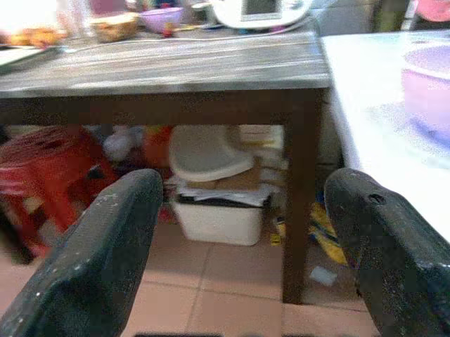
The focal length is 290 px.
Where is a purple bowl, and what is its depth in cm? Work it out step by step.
Position in the image: (155, 19)
Edges: (144, 22), (181, 18)
Apparent span = √((181 - 144)² + (22 - 18)²) = 37 px
Actual span ≈ 11.7 cm
Depth = focal length · actual span / apparent span = 290 · 11.7 / 37 = 91.7 cm
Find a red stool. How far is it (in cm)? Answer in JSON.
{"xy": [46, 164], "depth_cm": 81.8}
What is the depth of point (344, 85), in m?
0.38
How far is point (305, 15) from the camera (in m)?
0.72
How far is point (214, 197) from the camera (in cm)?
90.0
